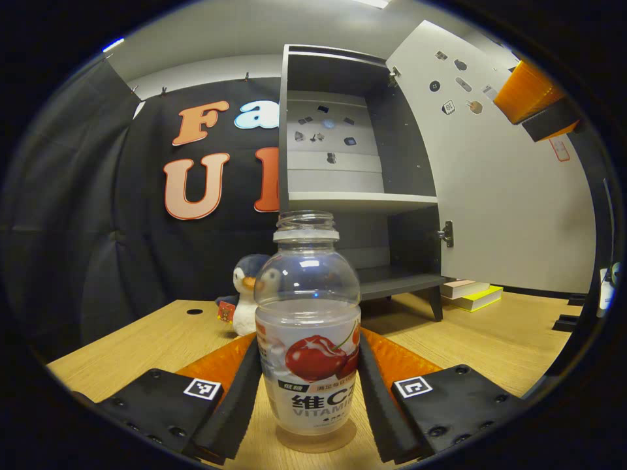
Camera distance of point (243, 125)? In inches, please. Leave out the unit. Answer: 32.2
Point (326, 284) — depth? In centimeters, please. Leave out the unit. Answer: 10.2
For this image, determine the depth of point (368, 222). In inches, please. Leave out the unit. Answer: 25.6
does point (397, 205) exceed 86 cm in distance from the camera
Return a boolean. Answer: false
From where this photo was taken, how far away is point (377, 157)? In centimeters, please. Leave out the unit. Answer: 70.1
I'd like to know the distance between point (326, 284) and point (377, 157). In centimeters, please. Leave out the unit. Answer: 73.4
